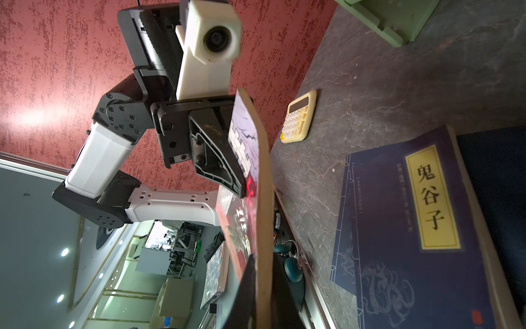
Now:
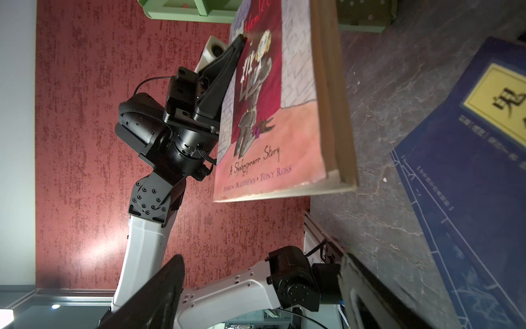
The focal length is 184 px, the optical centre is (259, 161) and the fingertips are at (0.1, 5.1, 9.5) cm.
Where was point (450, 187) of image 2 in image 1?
[367, 201]
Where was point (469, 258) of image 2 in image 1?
[354, 241]
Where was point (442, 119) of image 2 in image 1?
[388, 158]
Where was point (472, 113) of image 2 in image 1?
[405, 166]
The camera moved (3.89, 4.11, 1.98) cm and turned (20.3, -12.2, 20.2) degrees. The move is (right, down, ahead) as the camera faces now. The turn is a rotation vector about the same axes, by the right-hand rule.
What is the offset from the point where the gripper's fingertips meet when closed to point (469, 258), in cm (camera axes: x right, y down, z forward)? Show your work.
In image 1: (354, 241)
Lens distortion: small
With the camera's turn undone = (354, 241) rotated by (-20.3, 12.2, -20.2) degrees = (493, 293)
Disparity in y = 293 − 258 = 35 px
Pixels from centre = 293 − 161 = 132 px
Depth = (focal length × move down − pixels from centre × move ahead) / disparity = (184 × 4.11 − 132 × 1.98) / 35 = (756.24 − 261.36) / 35 = 494.88 / 35 = 14.1 cm
Right of the camera ≈ 16.1 cm
Down from the camera ≈ 6.9 cm
From the fingertips = (right, down, depth) − fingertips = (16.1, 6.9, 14.1) − (0.1, 5.1, 9.5) = (16.0, 1.8, 4.6) cm
If I closed now, would that point be between the fingertips? no
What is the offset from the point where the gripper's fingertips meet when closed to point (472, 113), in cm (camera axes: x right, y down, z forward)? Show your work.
In image 1: (405, 166)
Lens distortion: small
With the camera's turn undone = (405, 166) rotated by (-20.3, 12.2, -20.2) degrees = (491, 168)
Disparity in y = 168 − 113 = 55 px
Pixels from centre = 168 − 161 = 7 px
Depth = (focal length × move down − pixels from centre × move ahead) / disparity = (184 × 4.11 − 7 × 1.98) / 55 = (756.24 − 13.86) / 55 = 742.38 / 55 = 13.5 cm
Right of the camera ≈ 15.7 cm
Down from the camera ≈ -3.2 cm
From the fingertips = (right, down, depth) − fingertips = (15.7, -3.2, 13.5) − (0.1, 5.1, 9.5) = (15.6, -8.3, 4.0) cm
If I closed now, would that point be between the fingertips? no
